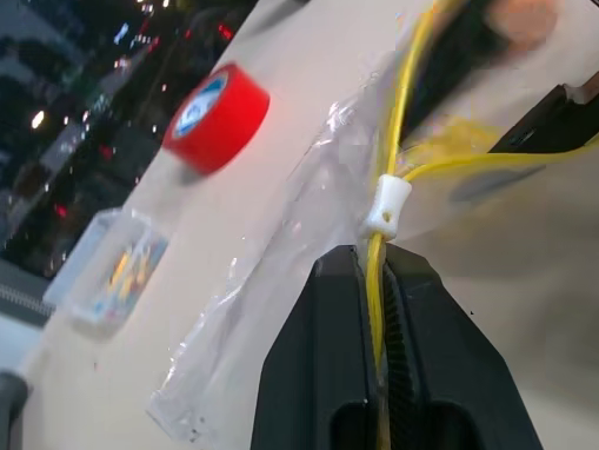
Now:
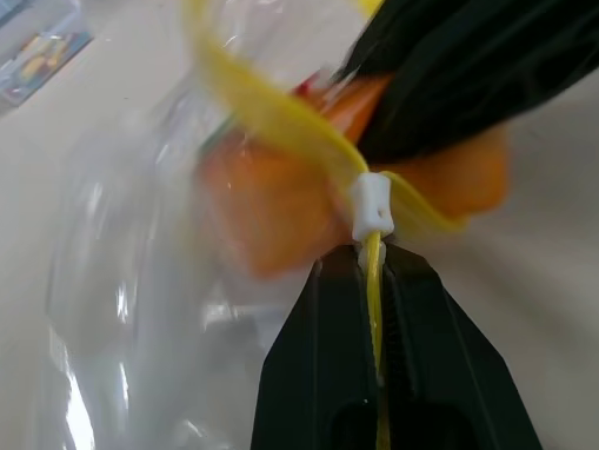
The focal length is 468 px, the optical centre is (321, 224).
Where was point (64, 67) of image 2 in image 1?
[150, 278]
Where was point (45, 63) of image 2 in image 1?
[135, 280]
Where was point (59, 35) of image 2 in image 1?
[142, 250]
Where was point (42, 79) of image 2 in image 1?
[136, 295]
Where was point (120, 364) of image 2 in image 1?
out of view
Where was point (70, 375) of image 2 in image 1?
out of view
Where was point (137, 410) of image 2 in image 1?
out of view
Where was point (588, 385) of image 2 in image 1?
out of view
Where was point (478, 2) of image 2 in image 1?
moved
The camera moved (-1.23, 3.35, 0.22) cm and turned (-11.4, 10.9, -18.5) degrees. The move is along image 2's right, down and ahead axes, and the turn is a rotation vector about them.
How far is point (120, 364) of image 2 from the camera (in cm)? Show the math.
Same point in image 1: out of view, so can't triangulate
Estimated depth: about 16.3 cm
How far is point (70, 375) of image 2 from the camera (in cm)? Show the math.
Same point in image 1: out of view, so can't triangulate
Estimated depth: about 16.8 cm
